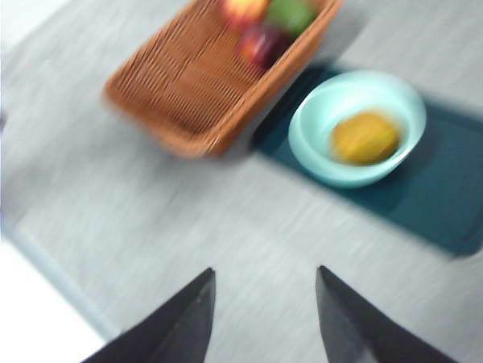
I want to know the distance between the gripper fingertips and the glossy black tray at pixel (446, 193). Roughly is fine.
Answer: Roughly 30 cm.
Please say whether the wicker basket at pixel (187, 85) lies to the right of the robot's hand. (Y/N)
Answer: N.
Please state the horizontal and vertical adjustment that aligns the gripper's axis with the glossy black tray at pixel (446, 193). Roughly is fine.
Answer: 18 cm to the right and 6 cm down.
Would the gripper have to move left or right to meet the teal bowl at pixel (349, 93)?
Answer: Right.
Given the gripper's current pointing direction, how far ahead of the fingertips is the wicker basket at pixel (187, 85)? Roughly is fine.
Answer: Roughly 42 cm.
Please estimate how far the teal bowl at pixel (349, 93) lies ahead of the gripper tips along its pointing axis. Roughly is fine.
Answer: Roughly 30 cm.
